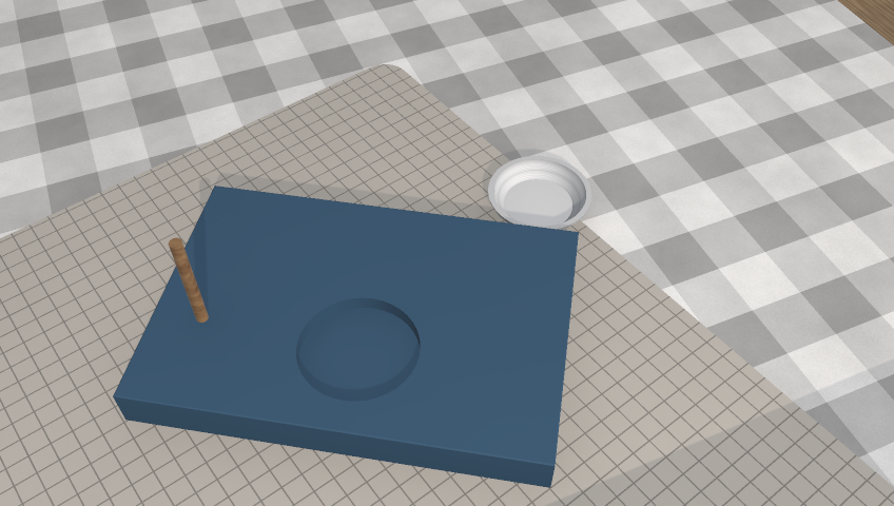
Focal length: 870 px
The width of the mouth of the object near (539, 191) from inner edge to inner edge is 46 millimeters.
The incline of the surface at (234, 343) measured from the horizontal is 0°.
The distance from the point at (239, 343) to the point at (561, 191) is 178 millimeters.
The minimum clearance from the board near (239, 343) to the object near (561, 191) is 4 millimeters.
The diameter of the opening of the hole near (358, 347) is 51 millimeters.
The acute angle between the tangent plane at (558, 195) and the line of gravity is 90°.
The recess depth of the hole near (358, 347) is 7 millimeters.
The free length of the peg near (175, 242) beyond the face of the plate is 48 millimeters.
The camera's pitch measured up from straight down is 40°.
